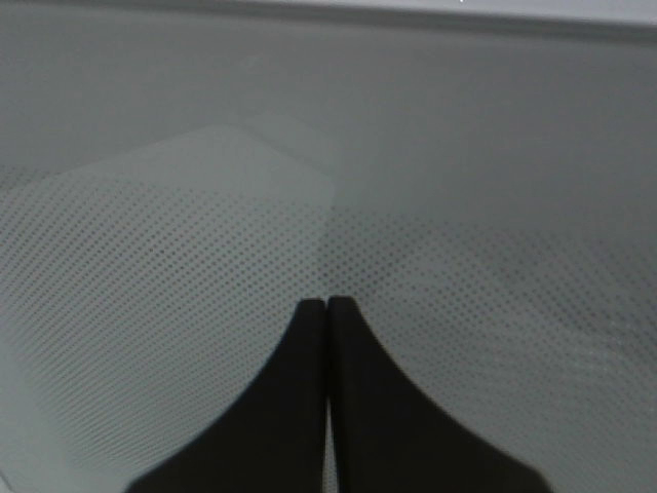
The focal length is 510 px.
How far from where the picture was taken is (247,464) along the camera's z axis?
6.1 cm

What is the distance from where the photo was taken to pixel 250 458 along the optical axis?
0.204 feet

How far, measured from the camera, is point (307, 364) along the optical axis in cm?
8.9

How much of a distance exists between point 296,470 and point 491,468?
2.2 cm

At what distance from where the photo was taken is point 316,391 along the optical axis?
0.082 m

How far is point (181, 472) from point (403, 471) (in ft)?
0.084

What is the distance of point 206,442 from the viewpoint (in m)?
0.067

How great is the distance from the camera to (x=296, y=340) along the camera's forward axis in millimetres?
97

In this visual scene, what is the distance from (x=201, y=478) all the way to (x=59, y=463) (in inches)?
9.23

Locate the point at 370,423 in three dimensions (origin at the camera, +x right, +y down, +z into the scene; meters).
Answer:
(0.006, 0.028, 0.070)

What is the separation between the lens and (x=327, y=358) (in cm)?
9.9

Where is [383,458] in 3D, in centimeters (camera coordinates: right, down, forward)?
(0.7, 2.8, 6.1)

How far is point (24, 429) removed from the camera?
0.763ft

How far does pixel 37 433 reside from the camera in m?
0.234

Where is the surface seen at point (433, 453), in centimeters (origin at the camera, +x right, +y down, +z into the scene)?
(1.3, 2.8, 6.2)
